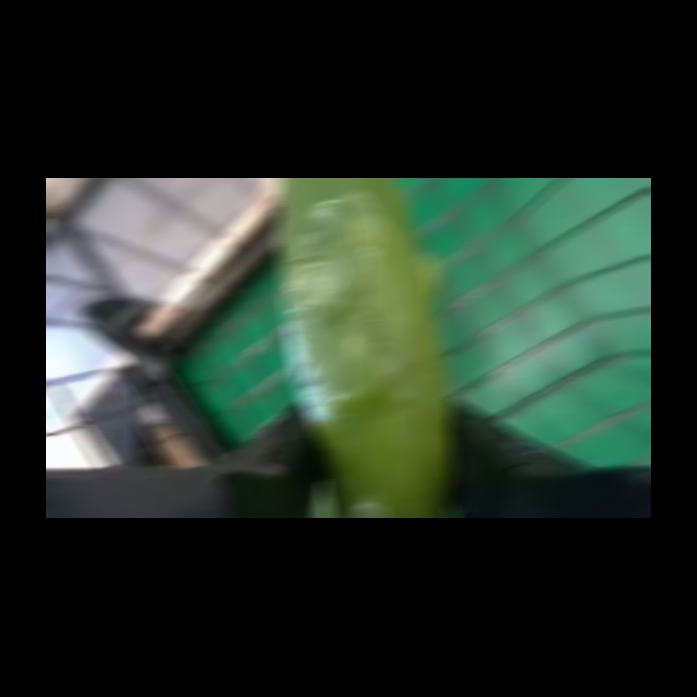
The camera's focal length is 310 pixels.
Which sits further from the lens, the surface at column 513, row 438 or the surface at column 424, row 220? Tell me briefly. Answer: I think the surface at column 424, row 220.
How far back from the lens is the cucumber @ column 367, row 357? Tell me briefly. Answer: Roughly 3.0 inches from the viewpoint.
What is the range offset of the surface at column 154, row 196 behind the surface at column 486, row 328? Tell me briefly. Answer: About 1.5 inches.
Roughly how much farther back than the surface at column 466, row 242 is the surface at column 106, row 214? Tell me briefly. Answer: Roughly 2.1 inches.
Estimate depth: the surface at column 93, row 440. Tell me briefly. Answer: 9.5 inches from the camera.
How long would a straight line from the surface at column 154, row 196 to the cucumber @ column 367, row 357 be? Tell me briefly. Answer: I'd say 10.0 inches.
